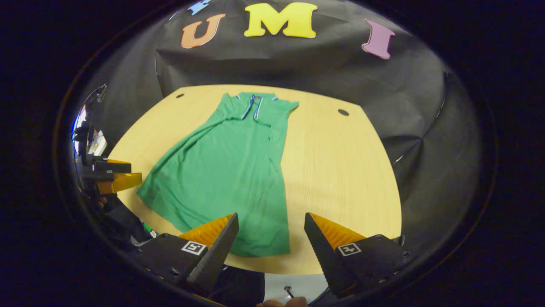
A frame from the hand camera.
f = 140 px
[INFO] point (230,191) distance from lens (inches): 9.9
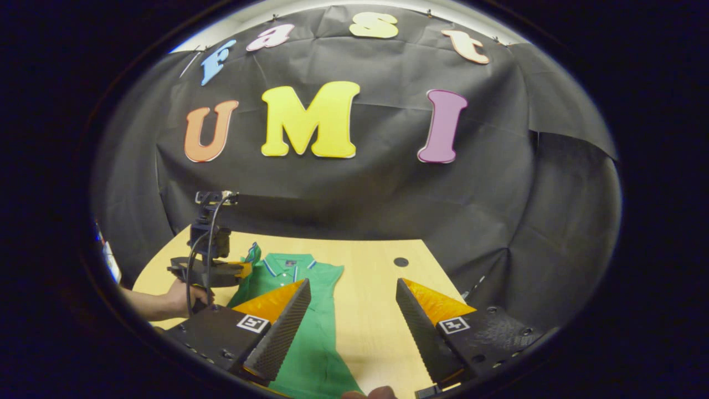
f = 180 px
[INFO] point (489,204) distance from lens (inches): 22.8
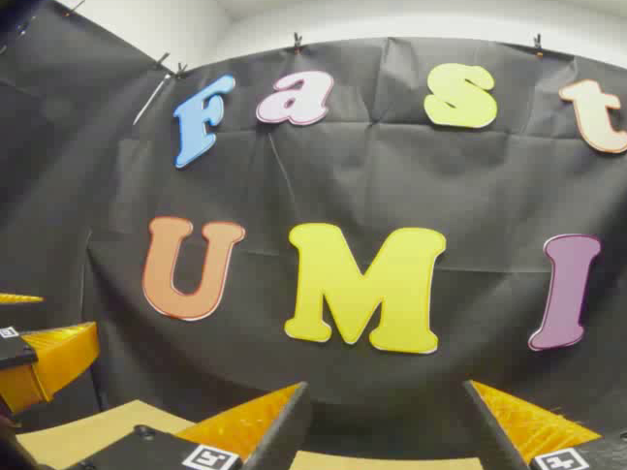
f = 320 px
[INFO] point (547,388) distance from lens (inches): 18.7
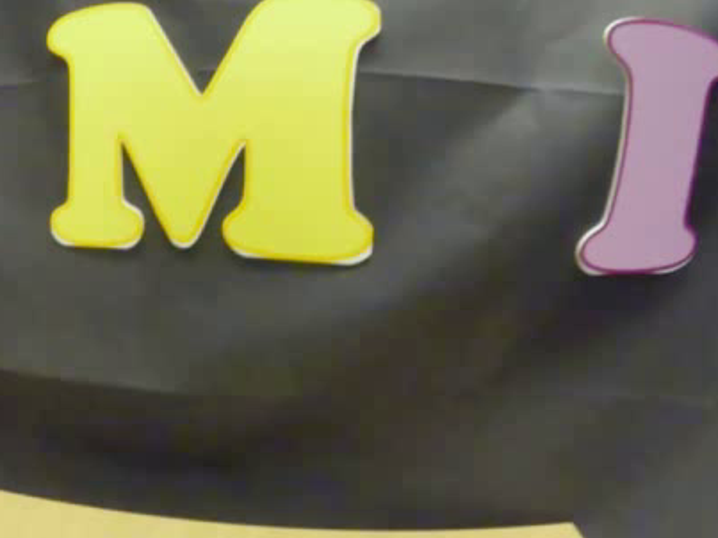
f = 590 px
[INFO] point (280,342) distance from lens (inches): 22.5
